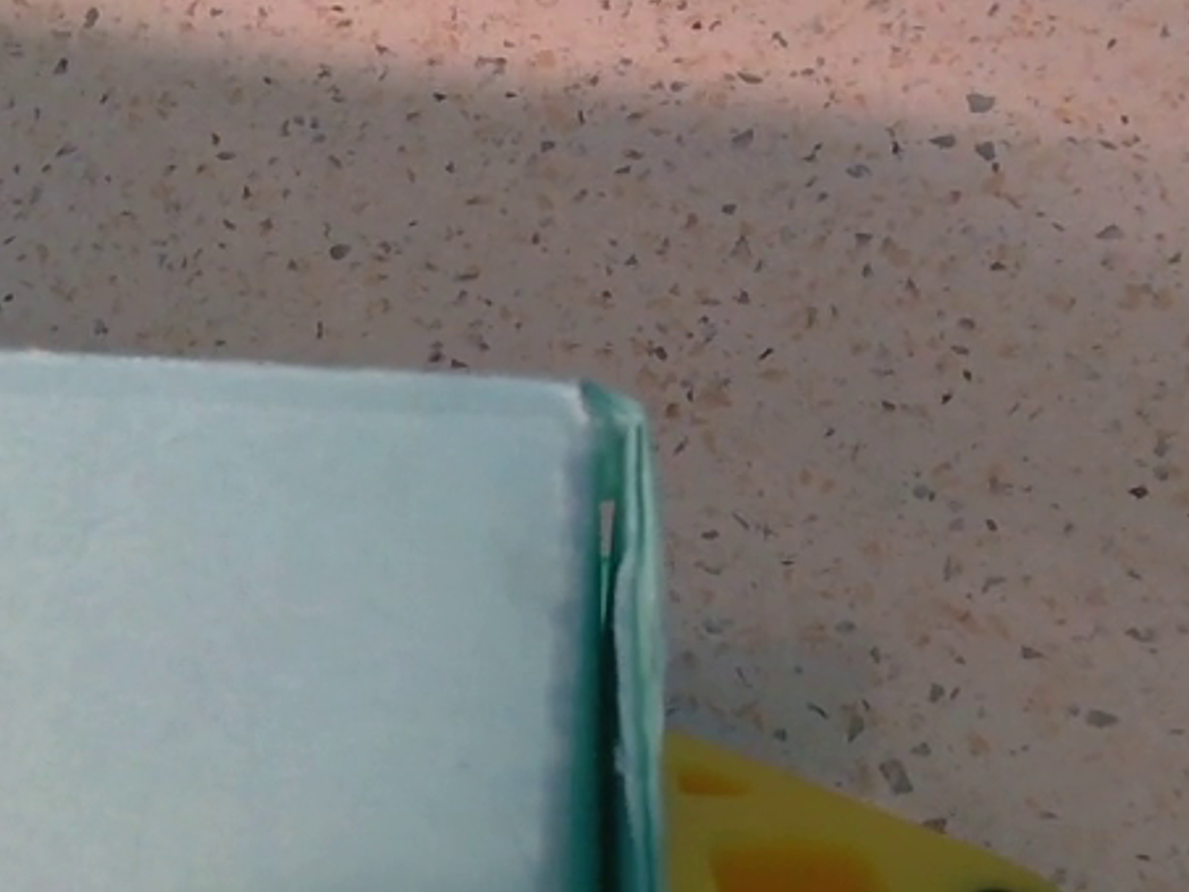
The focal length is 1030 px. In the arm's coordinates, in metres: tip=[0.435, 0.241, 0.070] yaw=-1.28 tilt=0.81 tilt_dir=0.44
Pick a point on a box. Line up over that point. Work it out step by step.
Box: at (171, 688)
Going straight down, the gripper lands at: (591, 785)
Offset right in the picture ≈ -0.016 m
Offset up in the picture ≈ 0.006 m
Picture right, in the arm's axes = (cos(yaw), sin(yaw)) = (cos(-1.28), sin(-1.28)) = (0.287, -0.958)
Picture up, in the arm's axes = (-sin(yaw), cos(yaw)) = (0.958, 0.287)
Move = offset right × picture right + offset up × picture up = -0.016 × (0.287, -0.958) + 0.006 × (0.958, 0.287) = (0.001, 0.017) m
New position = tip + move = (0.435, 0.241) + (0.001, 0.017) = (0.436, 0.258) m
Distance to move = √(0.001² + 0.017²) = 0.017 m
Lined up before the move (within 0.02 m)? 0.017 < 0.02, so yes
